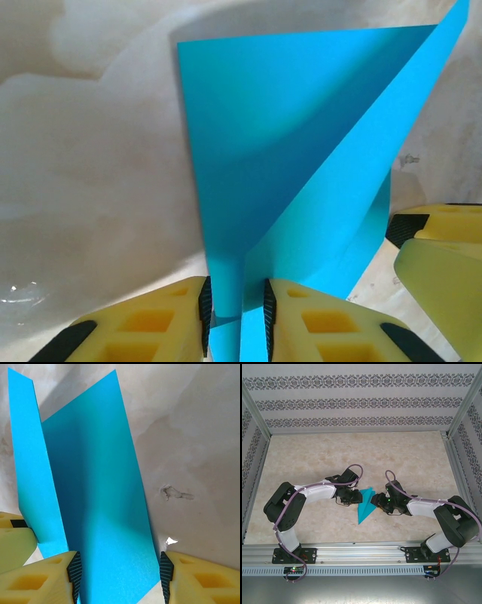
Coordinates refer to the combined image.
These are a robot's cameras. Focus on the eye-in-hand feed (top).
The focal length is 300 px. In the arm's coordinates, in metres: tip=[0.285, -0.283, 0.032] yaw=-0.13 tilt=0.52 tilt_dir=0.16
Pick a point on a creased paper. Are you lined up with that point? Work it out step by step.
Creased paper: pixel (301, 135)
Going straight down, the gripper lands at: (238, 291)
Offset right in the picture ≈ 0.019 m
Offset up in the picture ≈ 0.048 m
Picture right, in the arm's axes = (cos(yaw), sin(yaw)) = (cos(-0.13), sin(-0.13)) = (0.992, -0.130)
Picture up, in the arm's axes = (-sin(yaw), cos(yaw)) = (0.130, 0.992)
Move = offset right × picture right + offset up × picture up = 0.019 × (0.992, -0.130) + 0.048 × (0.130, 0.992) = (0.025, 0.045) m
Goal = tip + move = (0.285, -0.283) + (0.025, 0.045) = (0.310, -0.238) m
Length of the move = √(0.025² + 0.045²) = 0.051 m
Lined up (within 0.02 m)? 0.051 ≥ 0.02, so no
